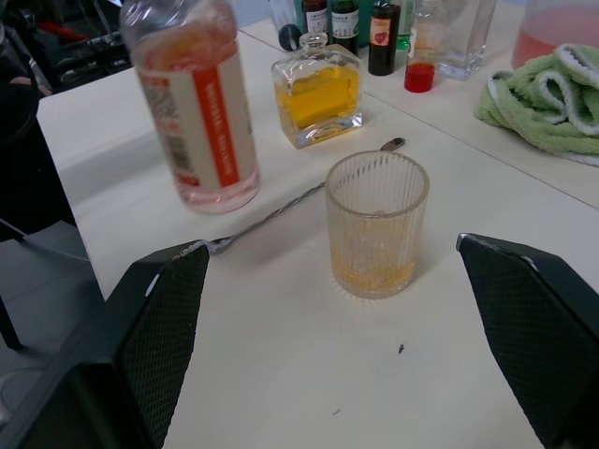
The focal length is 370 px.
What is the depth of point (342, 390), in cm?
24.3
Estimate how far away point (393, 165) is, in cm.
26.4
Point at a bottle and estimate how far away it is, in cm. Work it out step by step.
Pixel: (346, 33)
Endpoints: (332, 27), (357, 27)
Size in pixels = 357 − 332 = 25 px
Physical size ≈ 3.8 cm
Depth = focal length × physical size / size in pixels = 370 × 3.8 / 25 = 56.2 cm
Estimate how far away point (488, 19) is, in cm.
48.2
